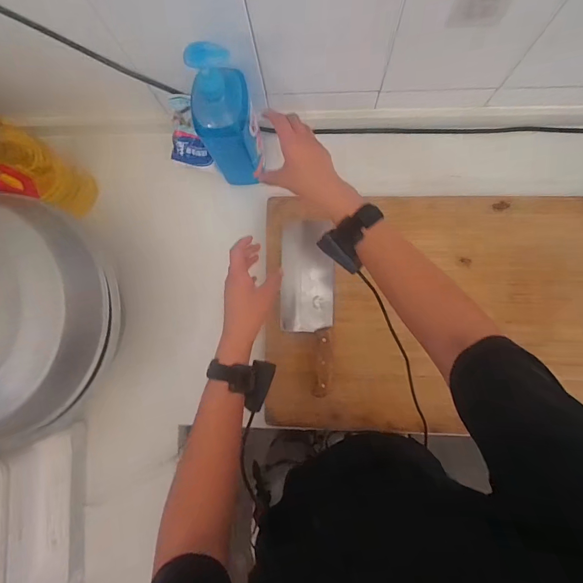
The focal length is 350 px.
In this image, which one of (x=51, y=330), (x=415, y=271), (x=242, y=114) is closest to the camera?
(x=415, y=271)

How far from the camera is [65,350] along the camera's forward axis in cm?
51.4

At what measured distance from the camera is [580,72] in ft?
2.303

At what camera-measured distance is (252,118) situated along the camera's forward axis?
56.1cm

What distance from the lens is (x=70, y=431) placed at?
25.80 inches

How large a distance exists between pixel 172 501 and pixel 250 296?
0.856 feet

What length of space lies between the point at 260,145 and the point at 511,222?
504mm

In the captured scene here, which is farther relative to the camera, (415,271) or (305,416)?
(305,416)

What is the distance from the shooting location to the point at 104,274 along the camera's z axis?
53.3cm

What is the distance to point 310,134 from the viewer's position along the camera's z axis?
0.493 m

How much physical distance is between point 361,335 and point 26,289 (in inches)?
20.28

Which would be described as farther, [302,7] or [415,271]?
[302,7]

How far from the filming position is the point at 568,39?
2.342 ft

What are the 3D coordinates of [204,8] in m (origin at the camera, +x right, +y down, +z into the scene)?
(-0.129, -0.418, 0.523)

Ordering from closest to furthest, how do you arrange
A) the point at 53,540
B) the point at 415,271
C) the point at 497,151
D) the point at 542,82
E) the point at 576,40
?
the point at 415,271 < the point at 53,540 < the point at 576,40 < the point at 542,82 < the point at 497,151

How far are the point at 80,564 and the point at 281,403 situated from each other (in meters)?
0.470

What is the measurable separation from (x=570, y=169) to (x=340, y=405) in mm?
1297

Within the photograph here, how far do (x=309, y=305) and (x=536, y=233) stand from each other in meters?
0.488

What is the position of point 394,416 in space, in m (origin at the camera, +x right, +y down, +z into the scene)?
(0.183, 0.221, 0.627)

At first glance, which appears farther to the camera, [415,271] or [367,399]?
[367,399]

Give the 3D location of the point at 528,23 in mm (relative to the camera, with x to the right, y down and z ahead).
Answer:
(315, -357, 472)

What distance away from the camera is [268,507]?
1.946 ft

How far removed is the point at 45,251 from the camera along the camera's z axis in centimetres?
48.1
